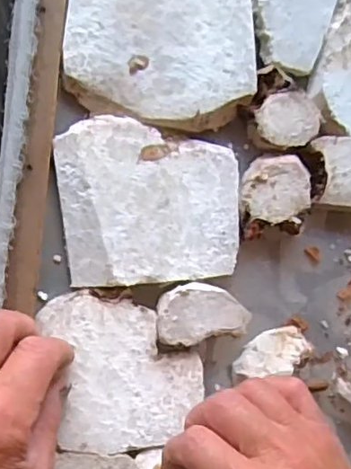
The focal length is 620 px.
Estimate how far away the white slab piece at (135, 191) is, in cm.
35.2
